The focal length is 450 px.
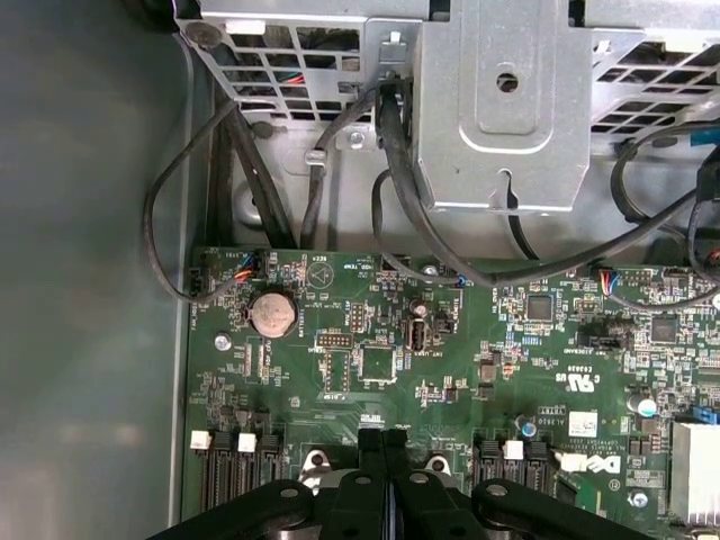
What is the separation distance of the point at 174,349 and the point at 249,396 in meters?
0.040

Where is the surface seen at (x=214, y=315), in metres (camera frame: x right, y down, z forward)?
(-0.067, 0.019, 0.208)

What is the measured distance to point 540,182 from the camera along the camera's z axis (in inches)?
4.91

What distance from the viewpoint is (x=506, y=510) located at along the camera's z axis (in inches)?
3.97

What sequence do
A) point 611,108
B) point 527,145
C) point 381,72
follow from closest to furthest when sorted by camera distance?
point 527,145, point 381,72, point 611,108

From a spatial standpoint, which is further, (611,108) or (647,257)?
(647,257)

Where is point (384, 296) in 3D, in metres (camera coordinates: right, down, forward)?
(0.012, 0.010, 0.207)

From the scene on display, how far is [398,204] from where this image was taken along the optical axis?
22.0 cm

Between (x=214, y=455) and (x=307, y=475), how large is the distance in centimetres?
4.3

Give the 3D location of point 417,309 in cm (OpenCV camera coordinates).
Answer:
(2.6, 1.5, 19.5)

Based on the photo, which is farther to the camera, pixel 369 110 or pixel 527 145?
pixel 369 110

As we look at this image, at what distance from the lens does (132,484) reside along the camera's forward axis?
167 millimetres

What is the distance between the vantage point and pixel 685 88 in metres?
0.162

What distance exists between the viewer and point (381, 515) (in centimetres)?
9.2

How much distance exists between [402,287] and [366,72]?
0.093 m

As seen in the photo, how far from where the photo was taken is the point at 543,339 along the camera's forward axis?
0.205 m

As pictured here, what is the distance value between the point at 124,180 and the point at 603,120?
0.198 m

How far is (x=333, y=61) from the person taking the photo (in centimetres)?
15.4

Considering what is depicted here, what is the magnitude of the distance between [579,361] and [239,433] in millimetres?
161

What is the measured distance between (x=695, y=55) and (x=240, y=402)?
8.53 inches

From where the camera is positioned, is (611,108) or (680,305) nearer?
(611,108)

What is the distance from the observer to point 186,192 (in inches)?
7.90

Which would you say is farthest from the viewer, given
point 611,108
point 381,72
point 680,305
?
point 680,305
